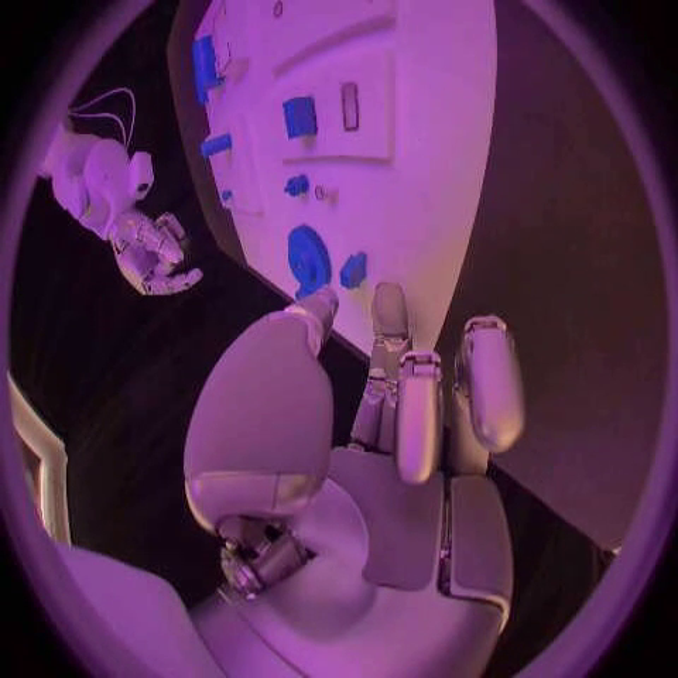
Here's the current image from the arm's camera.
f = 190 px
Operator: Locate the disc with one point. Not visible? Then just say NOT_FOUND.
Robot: (308, 257)
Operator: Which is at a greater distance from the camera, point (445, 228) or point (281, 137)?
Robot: point (281, 137)
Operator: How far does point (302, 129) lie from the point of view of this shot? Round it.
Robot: 11 centimeters
